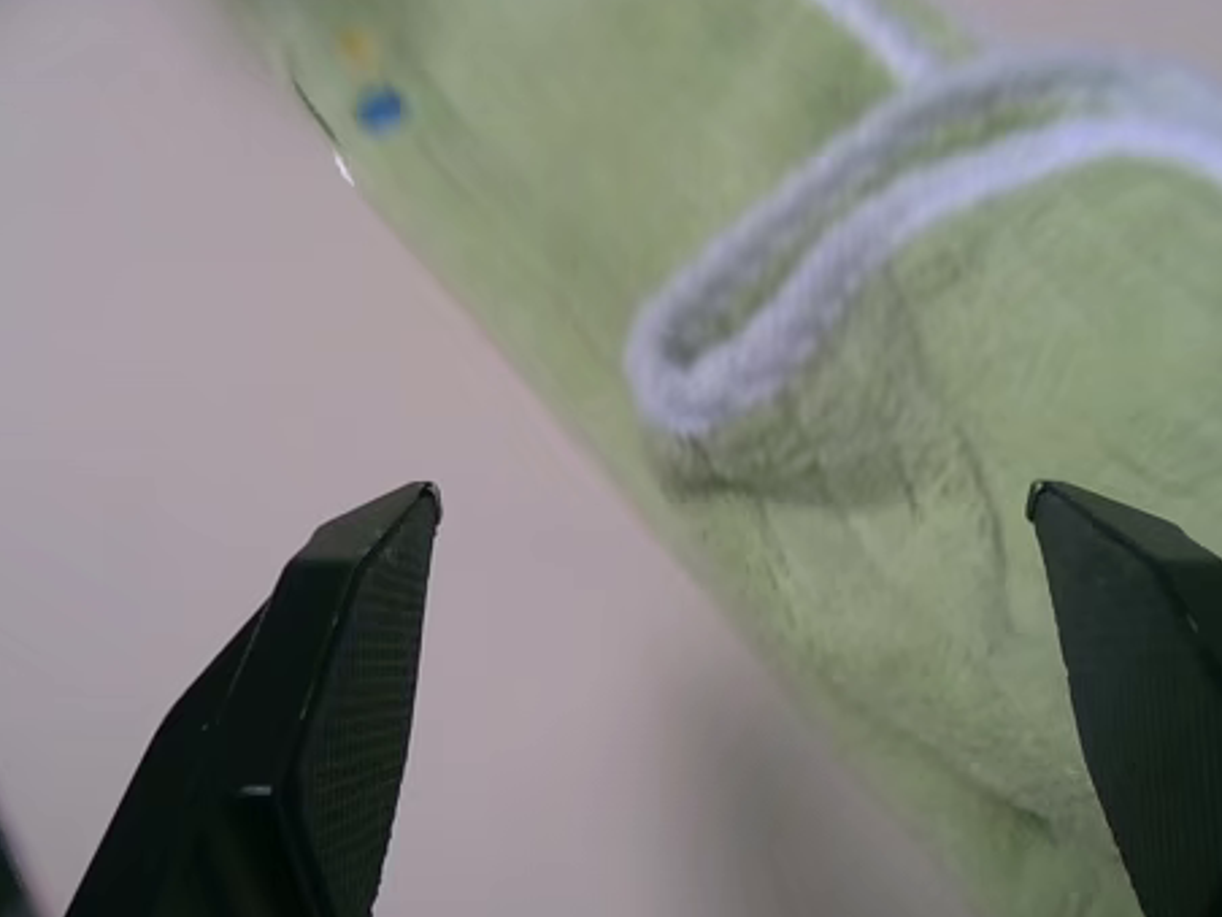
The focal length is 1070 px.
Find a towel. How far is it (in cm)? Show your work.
Pixel: (1066, 250)
Opposite edges: (676, 553), (1215, 90)
Apparent span = √((1215 − 676)² + (553 − 90)²) = 711 px
True span ≈ 14.4 cm
Distance = focal length × true span / apparent span = 1070 × 14.4 / 711 = 21.7 cm
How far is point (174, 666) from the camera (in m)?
0.232
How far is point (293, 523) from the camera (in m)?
0.236
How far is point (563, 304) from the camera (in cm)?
23.7
